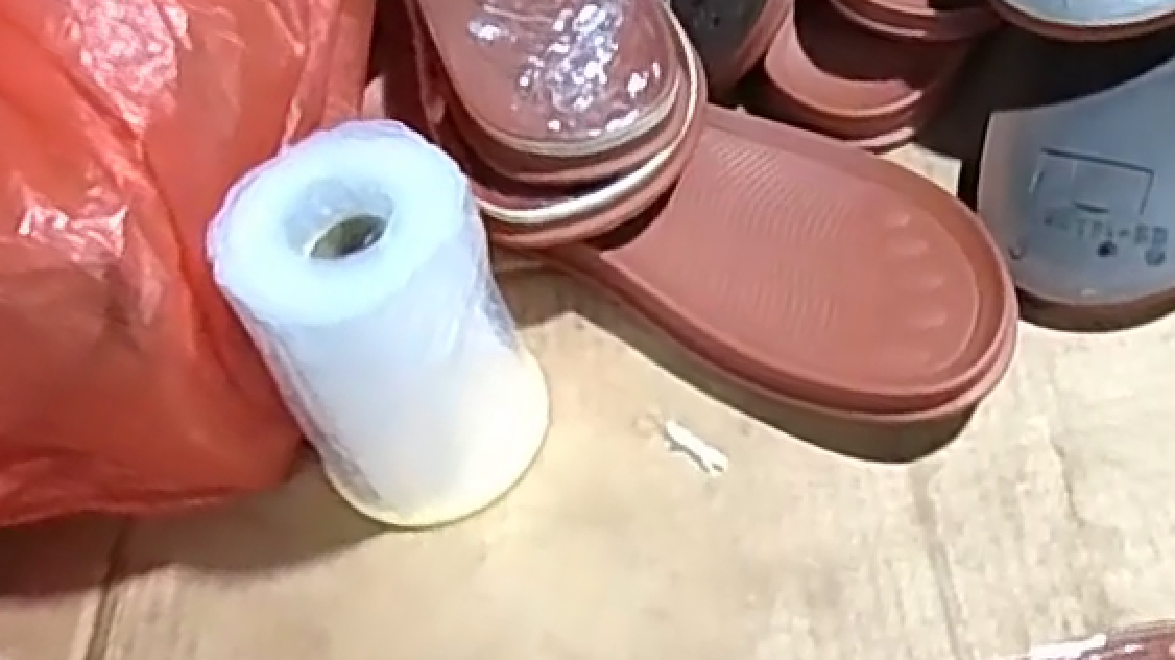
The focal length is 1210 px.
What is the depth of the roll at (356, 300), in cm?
34.4
